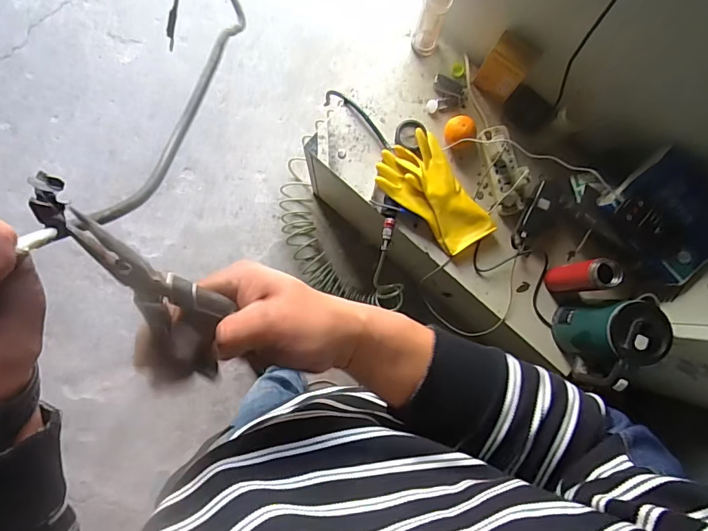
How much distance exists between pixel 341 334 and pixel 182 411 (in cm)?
103.2

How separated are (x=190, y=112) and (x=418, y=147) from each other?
24.70 inches

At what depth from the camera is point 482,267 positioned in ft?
2.914

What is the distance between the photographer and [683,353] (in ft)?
2.144

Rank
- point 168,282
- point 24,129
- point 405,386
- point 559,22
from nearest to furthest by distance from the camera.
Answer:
point 168,282 → point 405,386 → point 559,22 → point 24,129

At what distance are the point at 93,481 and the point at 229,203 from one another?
33.14 inches

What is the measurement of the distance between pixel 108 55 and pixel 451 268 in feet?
3.691

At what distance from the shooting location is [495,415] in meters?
0.331

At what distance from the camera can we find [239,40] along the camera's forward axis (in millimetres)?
1246

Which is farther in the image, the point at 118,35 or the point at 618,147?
the point at 118,35

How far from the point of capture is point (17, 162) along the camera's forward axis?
3.866 feet

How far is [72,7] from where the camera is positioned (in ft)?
4.066

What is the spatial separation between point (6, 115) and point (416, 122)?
3.658 feet

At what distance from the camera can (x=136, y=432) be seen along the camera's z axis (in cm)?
115.8

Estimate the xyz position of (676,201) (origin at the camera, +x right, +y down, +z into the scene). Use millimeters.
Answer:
(512, -101, 701)

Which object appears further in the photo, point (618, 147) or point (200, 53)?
point (200, 53)

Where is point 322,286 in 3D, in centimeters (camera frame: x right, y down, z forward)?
(-8.4, 5.6, 118.4)

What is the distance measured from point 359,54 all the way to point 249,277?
121.4 cm

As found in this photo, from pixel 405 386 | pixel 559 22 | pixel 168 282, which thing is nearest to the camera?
pixel 168 282

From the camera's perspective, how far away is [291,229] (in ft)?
3.974

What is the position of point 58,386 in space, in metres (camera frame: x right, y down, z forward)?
(-0.803, 0.327, 1.199)

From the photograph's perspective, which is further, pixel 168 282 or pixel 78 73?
pixel 78 73

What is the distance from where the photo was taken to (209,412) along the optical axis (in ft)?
3.933
